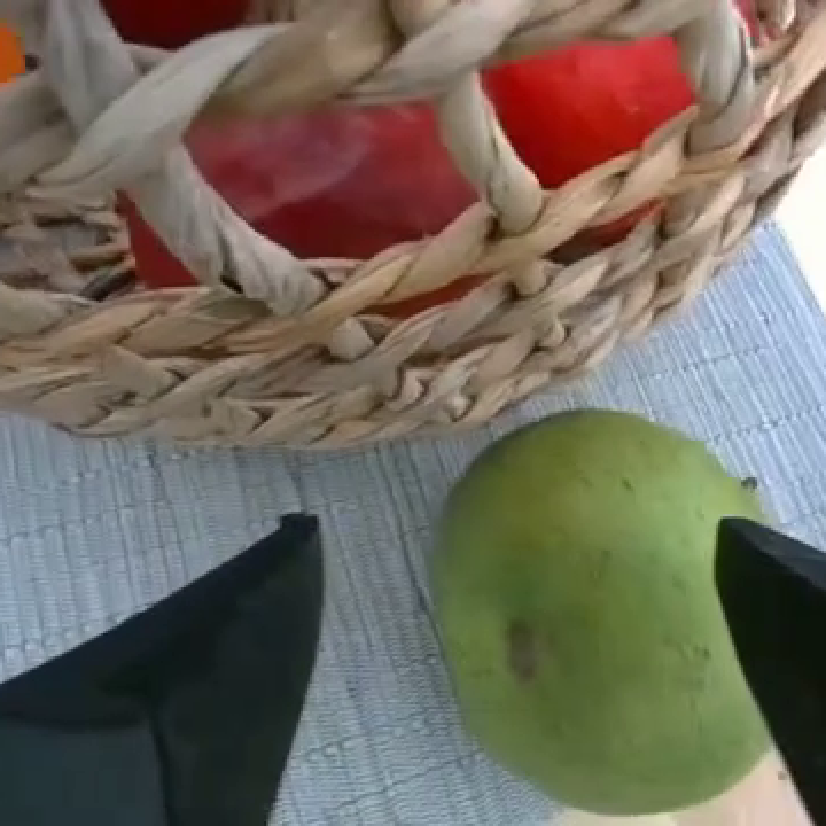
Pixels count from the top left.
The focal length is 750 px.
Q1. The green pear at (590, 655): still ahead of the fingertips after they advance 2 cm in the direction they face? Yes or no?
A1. No.

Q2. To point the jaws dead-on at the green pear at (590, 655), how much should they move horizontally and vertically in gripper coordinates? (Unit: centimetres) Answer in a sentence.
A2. It's 1.2 cm right and 2.7 cm down in the gripper's frame.

